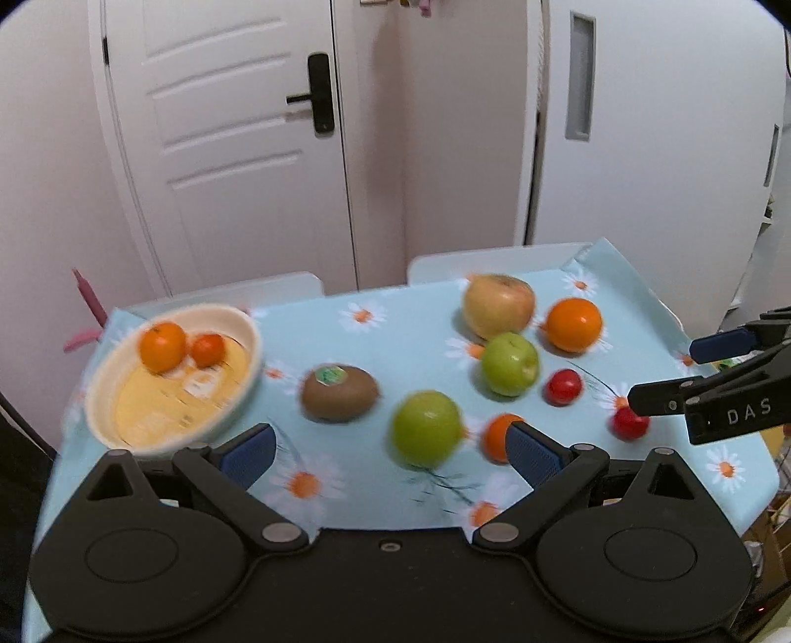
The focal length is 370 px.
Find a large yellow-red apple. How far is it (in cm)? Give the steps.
Pixel: (498, 302)
Edge pixels: (462, 306), (534, 306)
Span in pixels = 534 − 462 = 72 px
Actual span ≈ 7.0 cm
Distance from the camera = focal length × actual span / span in pixels = 370 × 7.0 / 72 = 36.0 cm
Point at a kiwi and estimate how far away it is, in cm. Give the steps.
Pixel: (336, 391)
Edge pixels: (302, 387), (377, 399)
Span in pixels = √((377 − 302)² + (399 − 387)²) = 76 px
Actual span ≈ 6.1 cm
Distance from the camera = focal length × actual span / span in pixels = 370 × 6.1 / 76 = 29.7 cm
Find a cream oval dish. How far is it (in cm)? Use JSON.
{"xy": [141, 411], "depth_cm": 30.0}
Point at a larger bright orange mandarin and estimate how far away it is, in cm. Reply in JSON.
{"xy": [572, 327], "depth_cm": 32.3}
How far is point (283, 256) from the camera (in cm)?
129.6
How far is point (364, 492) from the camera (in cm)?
25.0
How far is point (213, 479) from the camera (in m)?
0.077
